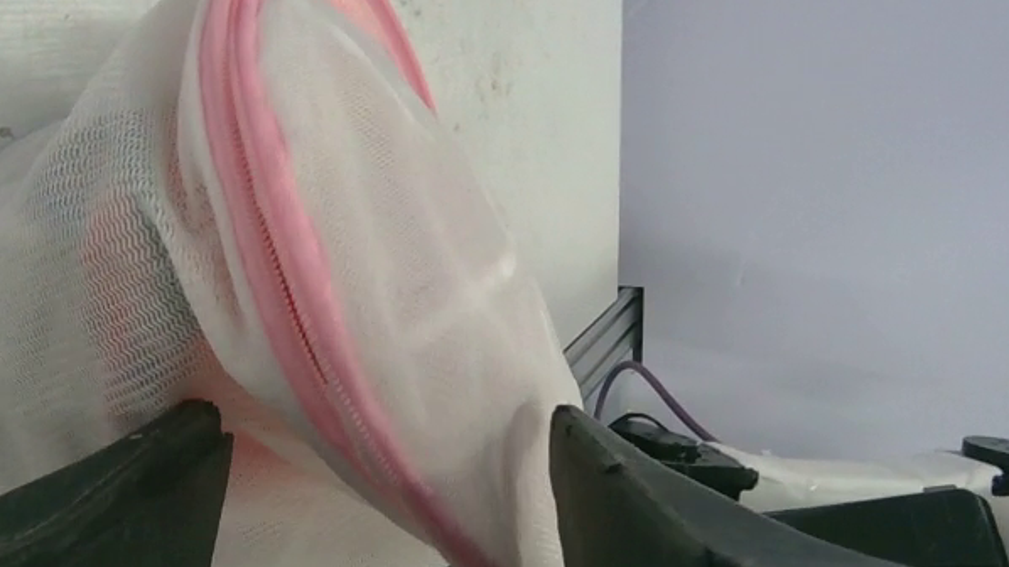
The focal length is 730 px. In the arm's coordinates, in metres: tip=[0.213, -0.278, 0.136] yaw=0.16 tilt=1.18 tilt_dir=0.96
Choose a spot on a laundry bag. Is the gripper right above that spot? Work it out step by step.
Laundry bag: pixel (230, 243)
Spot straight below the gripper: (382, 415)
Offset right in the image ≈ -0.038 m
Offset up in the image ≈ 0.036 m
Image right, in the arm's axes = (cos(yaw), sin(yaw)) = (cos(0.16), sin(0.16)) = (0.987, 0.159)
Image up, in the arm's axes = (-sin(yaw), cos(yaw)) = (-0.159, 0.987)
Move = offset right * image right + offset up * image up = -0.038 * (0.987, 0.159) + 0.036 * (-0.159, 0.987) = (-0.043, 0.029) m
New position = tip + move = (0.213, -0.278) + (-0.043, 0.029) = (0.170, -0.249) m
Length of the move = sqrt((-0.043)^2 + 0.029^2) = 0.052 m
Lined up (within 0.02 m)? 0.052 >= 0.02, so no
